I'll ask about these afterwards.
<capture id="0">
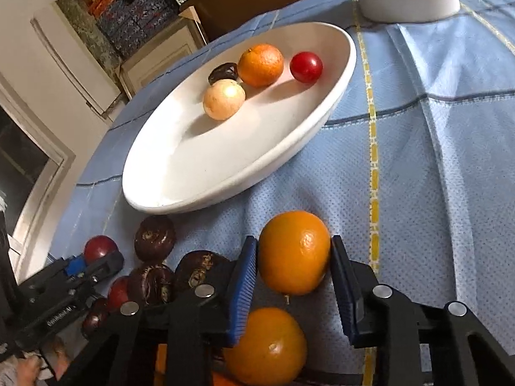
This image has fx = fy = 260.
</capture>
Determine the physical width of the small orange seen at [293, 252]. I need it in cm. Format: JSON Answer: {"answer_cm": 3.1}
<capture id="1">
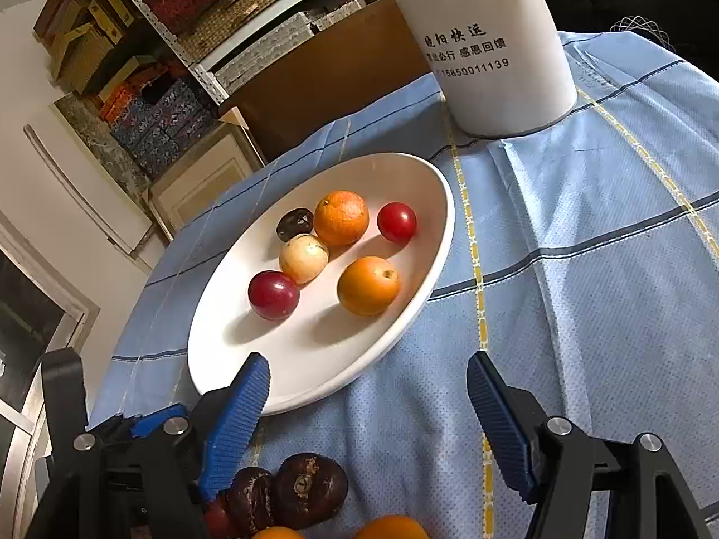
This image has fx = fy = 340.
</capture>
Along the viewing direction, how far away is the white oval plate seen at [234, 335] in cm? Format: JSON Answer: {"answer_cm": 29.5}
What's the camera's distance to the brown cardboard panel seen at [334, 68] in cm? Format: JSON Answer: {"answer_cm": 96.7}
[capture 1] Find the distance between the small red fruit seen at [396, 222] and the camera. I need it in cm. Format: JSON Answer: {"answer_cm": 24.3}
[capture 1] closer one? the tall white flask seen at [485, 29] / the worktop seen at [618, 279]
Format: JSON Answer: {"answer": "worktop"}
